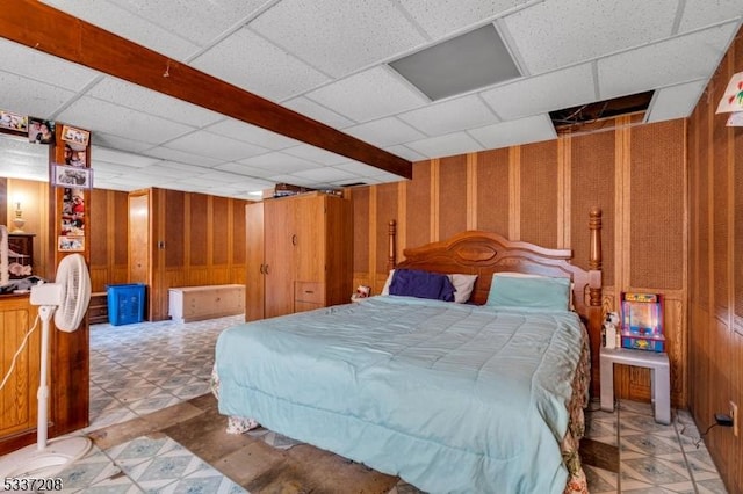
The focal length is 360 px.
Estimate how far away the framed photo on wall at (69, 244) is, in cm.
257.6
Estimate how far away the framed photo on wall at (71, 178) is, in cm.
258.0
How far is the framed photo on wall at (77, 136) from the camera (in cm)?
266.9
